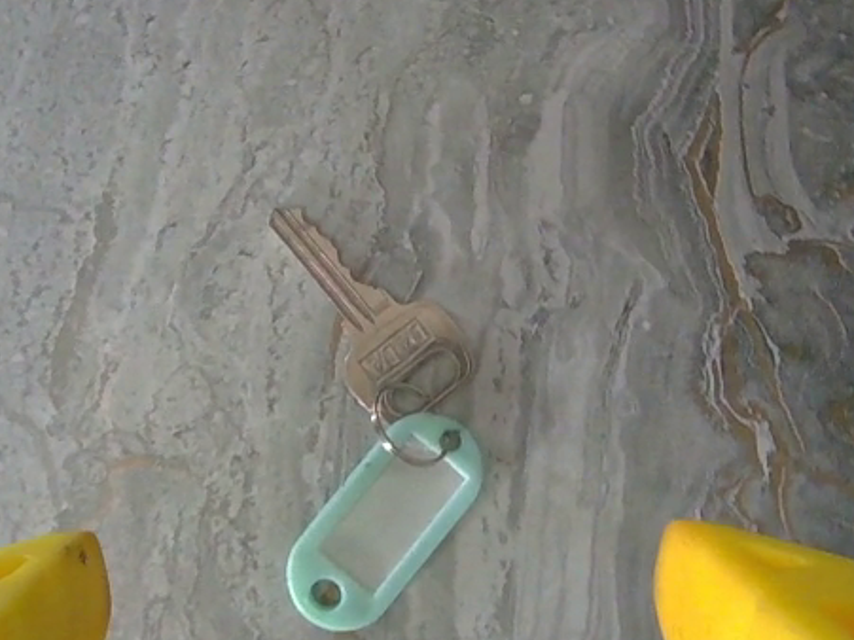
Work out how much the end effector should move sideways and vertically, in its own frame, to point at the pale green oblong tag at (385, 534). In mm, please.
1 mm to the right and 37 mm down

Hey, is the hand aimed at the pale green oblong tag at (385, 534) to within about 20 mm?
no

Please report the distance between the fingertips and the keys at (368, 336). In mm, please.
65 mm

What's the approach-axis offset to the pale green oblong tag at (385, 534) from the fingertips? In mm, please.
43 mm

